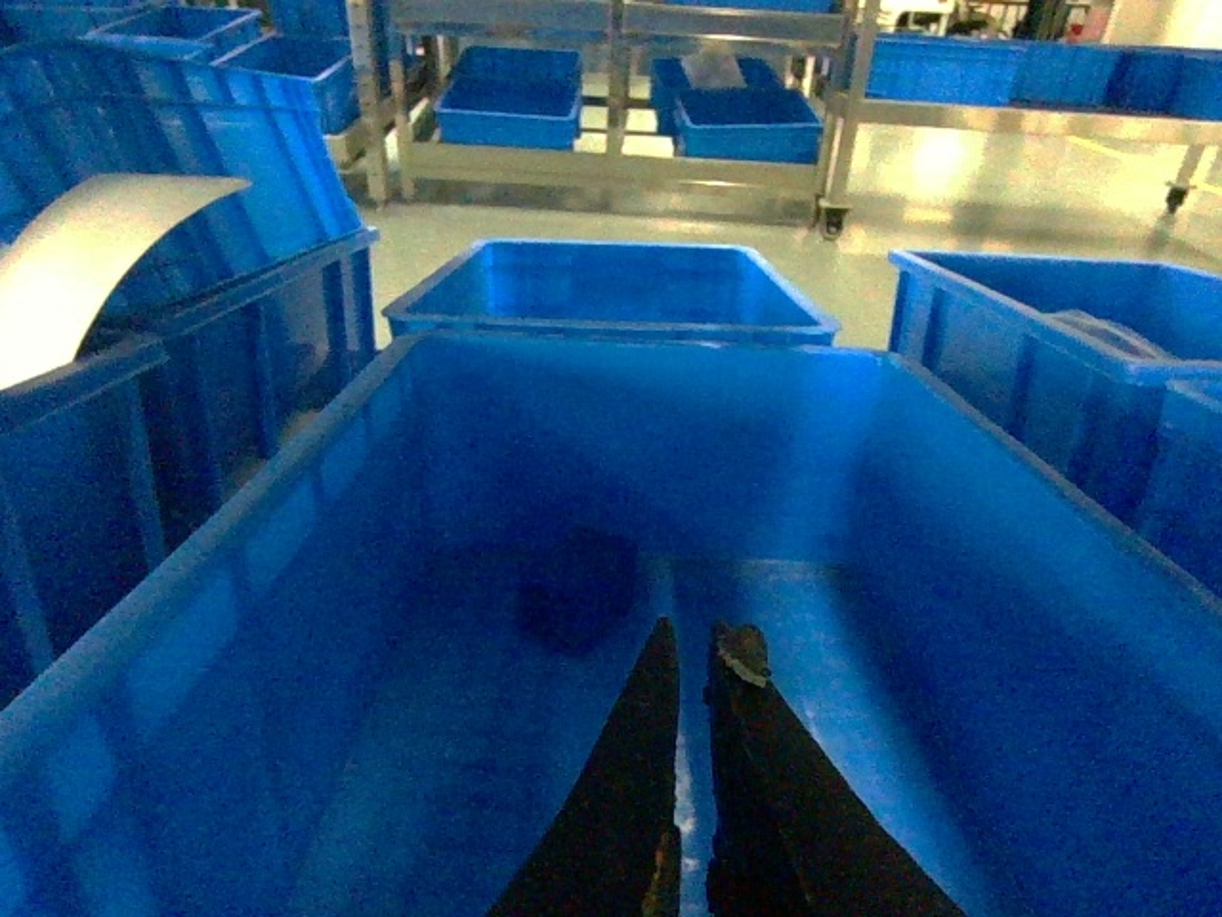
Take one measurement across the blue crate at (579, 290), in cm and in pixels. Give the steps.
Actual span ≈ 31.5 cm
Opposite edges: (417, 287), (803, 295)
Span in the image = √((803 − 417)² + (295 − 287)²) = 386 px
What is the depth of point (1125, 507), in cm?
49.7
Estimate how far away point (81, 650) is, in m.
0.18
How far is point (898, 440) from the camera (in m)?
0.45
